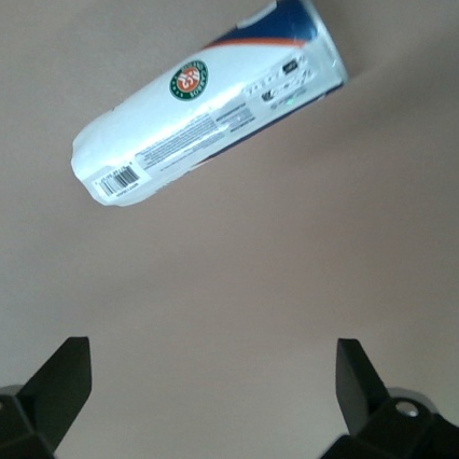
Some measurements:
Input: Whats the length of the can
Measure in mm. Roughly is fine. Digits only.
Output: 208
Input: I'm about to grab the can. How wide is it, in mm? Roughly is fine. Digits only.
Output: 67
